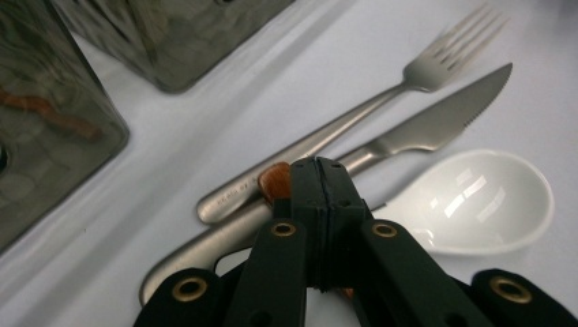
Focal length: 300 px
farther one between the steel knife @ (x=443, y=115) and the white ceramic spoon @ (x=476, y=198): steel knife
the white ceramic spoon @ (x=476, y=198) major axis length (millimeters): 72
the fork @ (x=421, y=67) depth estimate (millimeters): 171
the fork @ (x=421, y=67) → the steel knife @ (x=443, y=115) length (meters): 0.035
